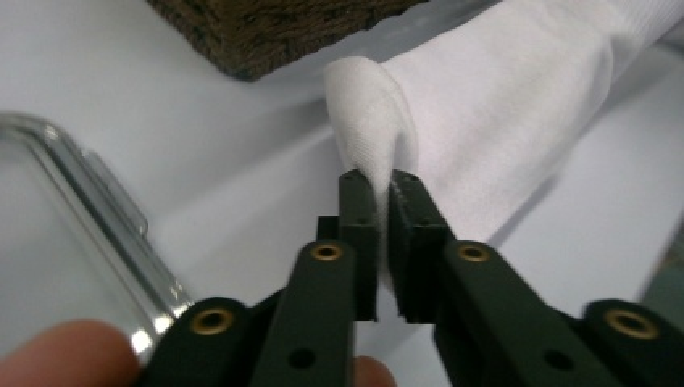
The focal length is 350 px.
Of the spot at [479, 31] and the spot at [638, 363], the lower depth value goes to the spot at [638, 363].
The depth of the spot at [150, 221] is 11.8 cm.
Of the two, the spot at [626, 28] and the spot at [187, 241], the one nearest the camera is the spot at [187, 241].
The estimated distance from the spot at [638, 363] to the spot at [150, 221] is 12.7 cm.
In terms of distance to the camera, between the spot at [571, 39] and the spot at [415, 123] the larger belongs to the spot at [571, 39].
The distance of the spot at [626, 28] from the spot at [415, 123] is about 13.2 cm.
